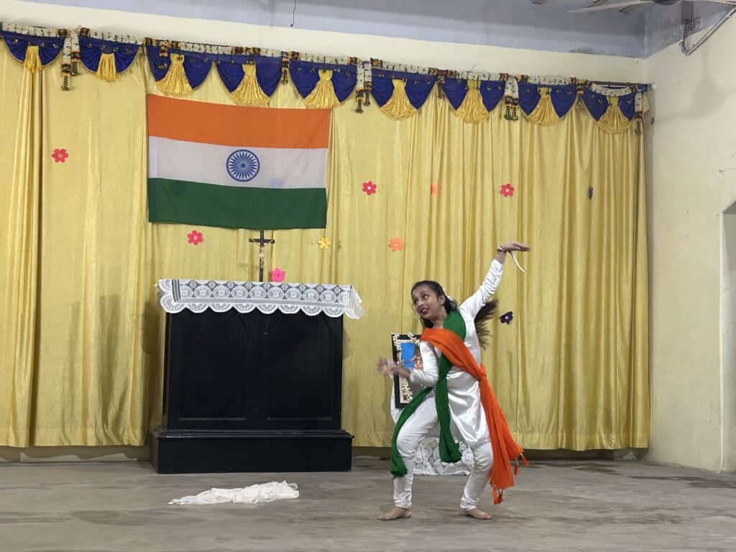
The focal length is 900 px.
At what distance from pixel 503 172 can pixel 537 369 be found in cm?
169

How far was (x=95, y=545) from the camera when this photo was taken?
3705 millimetres

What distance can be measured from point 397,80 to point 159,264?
8.08ft

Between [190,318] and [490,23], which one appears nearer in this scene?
[190,318]

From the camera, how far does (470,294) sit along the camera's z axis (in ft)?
24.3

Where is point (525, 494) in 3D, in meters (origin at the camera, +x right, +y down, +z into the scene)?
(0.96, 1.34, 5.48)

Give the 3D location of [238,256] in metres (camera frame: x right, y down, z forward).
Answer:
(-1.02, -0.16, 7.09)

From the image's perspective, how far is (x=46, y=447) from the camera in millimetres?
6723

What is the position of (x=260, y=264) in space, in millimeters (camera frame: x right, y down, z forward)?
(-826, -91, 6887)

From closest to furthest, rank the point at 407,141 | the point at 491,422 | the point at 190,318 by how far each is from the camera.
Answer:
the point at 491,422, the point at 190,318, the point at 407,141

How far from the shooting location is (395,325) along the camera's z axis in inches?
286

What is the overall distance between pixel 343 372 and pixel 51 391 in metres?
2.20

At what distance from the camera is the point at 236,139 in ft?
23.4

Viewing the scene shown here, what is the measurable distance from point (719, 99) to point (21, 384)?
5718 mm

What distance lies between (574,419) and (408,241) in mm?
2040

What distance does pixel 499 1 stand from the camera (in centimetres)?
780

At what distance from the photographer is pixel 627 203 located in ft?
25.5

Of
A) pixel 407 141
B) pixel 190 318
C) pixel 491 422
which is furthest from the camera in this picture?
pixel 407 141

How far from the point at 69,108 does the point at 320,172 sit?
6.52 feet

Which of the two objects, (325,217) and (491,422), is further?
(325,217)

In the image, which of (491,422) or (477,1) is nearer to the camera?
(491,422)

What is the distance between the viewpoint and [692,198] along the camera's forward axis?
7301 mm

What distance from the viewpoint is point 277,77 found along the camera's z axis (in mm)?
7207
